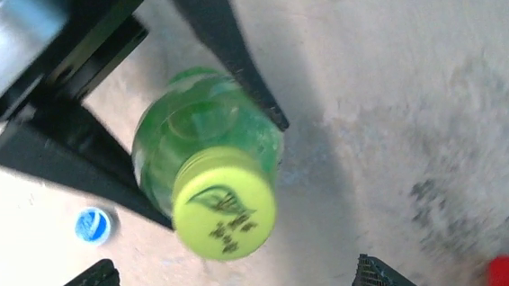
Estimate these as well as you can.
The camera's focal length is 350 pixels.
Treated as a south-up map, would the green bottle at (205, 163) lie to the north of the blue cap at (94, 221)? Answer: no
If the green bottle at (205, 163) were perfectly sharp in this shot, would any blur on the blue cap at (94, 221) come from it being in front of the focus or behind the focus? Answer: behind the focus
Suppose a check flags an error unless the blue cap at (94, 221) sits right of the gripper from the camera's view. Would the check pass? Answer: no
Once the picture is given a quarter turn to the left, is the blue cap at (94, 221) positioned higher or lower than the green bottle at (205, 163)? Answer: lower
